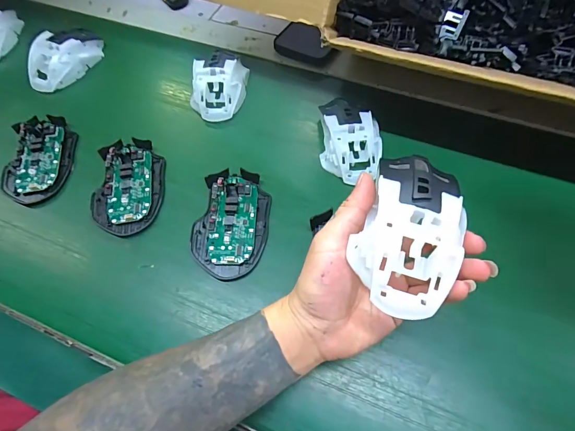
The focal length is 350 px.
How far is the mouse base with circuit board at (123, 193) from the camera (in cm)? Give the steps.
Edge pixels: (133, 137), (133, 235)
True span ≈ 10.7 cm
Span in the image = 235 - 137 = 98 px
Depth = focal length × true span / span in the image = 350 × 10.7 / 98 = 38.2 cm
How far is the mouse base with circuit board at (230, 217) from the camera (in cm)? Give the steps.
Edge pixels: (247, 170), (218, 279)
True span ≈ 11.5 cm
Span in the image = √((247 - 218)² + (279 - 170)²) = 113 px
Depth = focal length × true span / span in the image = 350 × 11.5 / 113 = 35.6 cm
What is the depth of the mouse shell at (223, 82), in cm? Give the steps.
Edge pixels: (219, 50), (219, 122)
True span ≈ 9.0 cm
Span in the image = 122 - 50 = 72 px
Depth = focal length × true span / span in the image = 350 × 9.0 / 72 = 43.8 cm
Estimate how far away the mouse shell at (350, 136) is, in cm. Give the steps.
Edge pixels: (345, 100), (345, 183)
True span ≈ 9.2 cm
Span in the image = 183 - 100 = 83 px
Depth = focal length × true span / span in the image = 350 × 9.2 / 83 = 38.8 cm
